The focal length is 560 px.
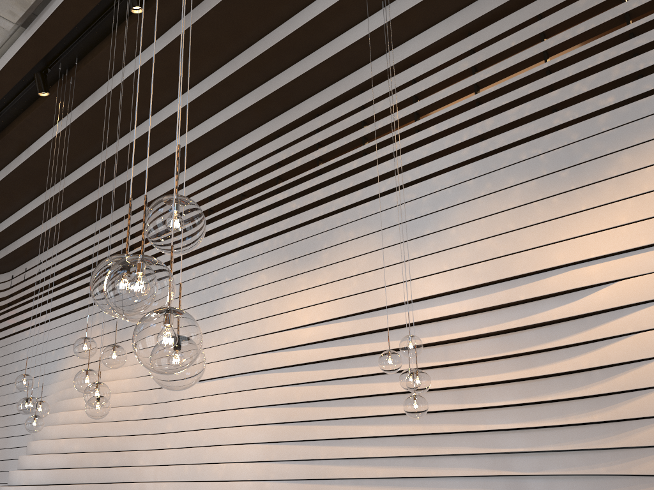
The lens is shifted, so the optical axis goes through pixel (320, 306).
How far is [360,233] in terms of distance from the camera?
524 cm

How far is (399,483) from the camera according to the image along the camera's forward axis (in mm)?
5029

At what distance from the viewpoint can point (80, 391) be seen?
12.3ft

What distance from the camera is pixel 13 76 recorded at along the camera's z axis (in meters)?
6.43

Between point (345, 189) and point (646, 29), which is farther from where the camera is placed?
point (345, 189)

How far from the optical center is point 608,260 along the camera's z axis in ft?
12.6

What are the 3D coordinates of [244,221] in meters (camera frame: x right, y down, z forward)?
(-0.85, -0.95, 6.36)

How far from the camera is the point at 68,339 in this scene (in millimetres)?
8524

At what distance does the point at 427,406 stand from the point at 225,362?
289 cm

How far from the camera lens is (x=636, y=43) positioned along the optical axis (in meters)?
3.96

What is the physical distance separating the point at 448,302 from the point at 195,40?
3726 millimetres

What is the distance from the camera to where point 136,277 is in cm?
131

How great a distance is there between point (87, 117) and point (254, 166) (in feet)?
7.28

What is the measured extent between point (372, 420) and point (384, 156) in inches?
96.4

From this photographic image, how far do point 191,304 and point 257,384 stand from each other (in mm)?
1534

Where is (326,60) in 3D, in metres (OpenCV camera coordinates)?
(0.06, -2.42, 5.55)

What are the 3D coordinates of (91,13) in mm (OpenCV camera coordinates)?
(-2340, -2991, 5759)

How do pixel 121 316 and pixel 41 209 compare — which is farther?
pixel 41 209

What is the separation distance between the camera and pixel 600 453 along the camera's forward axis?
160 inches

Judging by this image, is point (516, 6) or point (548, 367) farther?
point (516, 6)

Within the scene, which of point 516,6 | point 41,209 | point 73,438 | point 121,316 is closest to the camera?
point 121,316

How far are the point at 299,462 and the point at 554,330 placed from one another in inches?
105

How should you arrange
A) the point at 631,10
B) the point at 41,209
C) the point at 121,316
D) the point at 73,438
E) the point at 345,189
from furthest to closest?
the point at 41,209 → the point at 73,438 → the point at 345,189 → the point at 631,10 → the point at 121,316
